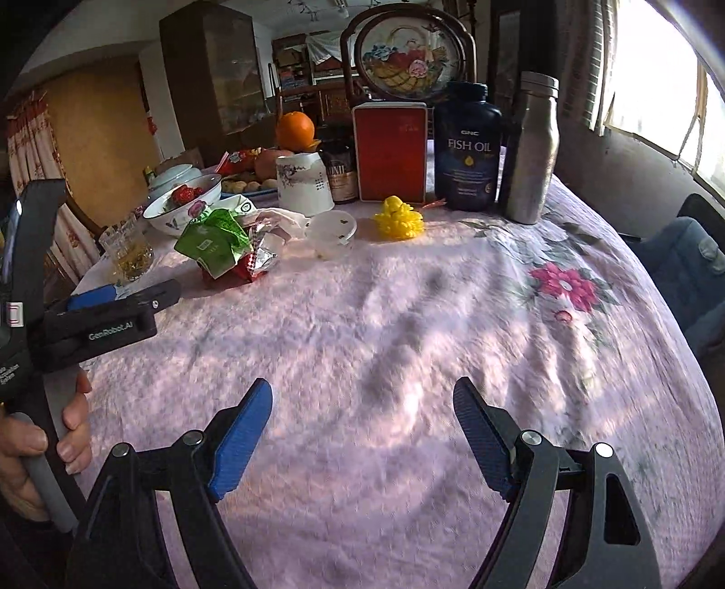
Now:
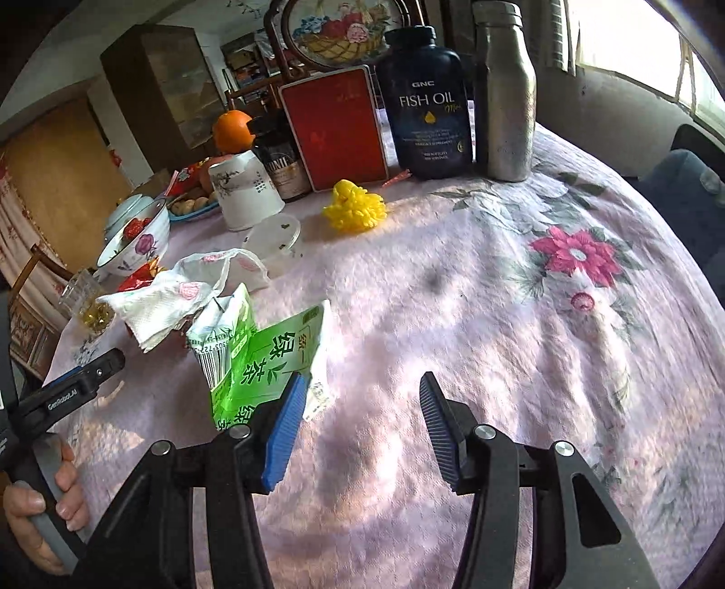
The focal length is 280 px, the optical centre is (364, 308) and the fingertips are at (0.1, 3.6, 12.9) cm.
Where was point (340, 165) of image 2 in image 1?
[388, 183]
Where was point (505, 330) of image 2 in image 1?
[503, 325]
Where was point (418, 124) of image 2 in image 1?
[459, 163]
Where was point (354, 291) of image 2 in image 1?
[394, 281]
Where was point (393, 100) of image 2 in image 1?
[443, 140]
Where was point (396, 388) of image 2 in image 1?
[423, 348]
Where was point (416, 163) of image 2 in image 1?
[450, 195]
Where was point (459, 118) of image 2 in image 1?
[491, 165]
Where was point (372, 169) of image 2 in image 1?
[413, 192]
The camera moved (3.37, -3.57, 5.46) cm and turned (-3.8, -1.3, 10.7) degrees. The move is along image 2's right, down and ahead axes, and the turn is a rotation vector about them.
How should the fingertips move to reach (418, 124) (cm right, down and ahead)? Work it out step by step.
Same point in image 1: (459, 163)
Lens distortion: too large to triangulate
Depth by eye: about 23.4 cm
Right of the camera: about 5.5 cm
Down from the camera: about -18.6 cm
From the fingertips = (right, down, depth) - fingertips = (5.5, -18.6, 23.4) - (0.1, 3.6, 12.9) = (5.4, -22.2, 10.5) cm
Would closing now pinch that exact spot? no
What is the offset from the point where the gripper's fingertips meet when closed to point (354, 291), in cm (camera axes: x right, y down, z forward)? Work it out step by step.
Same point in image 1: (394, 281)
Lens distortion: small
Corrected for the turn = (394, 281) rotated by (3.8, 1.3, -10.7) degrees = (393, 256)
Disparity in x = 393 - 354 = 39 px
Pixels from centre = 393 - 364 = 29 px
Depth = (focal length * move right - pixels from centre * move ahead) / disparity = (280 * 3.37 - 29 * 5.46) / 39 = (943.6 - 158.34) / 39 = 785.26 / 39 = 20.1 cm
Right of the camera = (x - centre x) * depth / focal length = (354 - 364) * 20.1 / 280 = -0.7 cm
Down from the camera = (y - centre y) * depth / focal length = (291 - 308) * 20.1 / 280 = -1.2 cm
From the fingertips = (right, down, depth) - fingertips = (-0.7, -1.2, 20.1) - (0.1, 3.6, 12.9) = (-0.8, -4.8, 7.2) cm
Would closing now pinch that exact spot? no
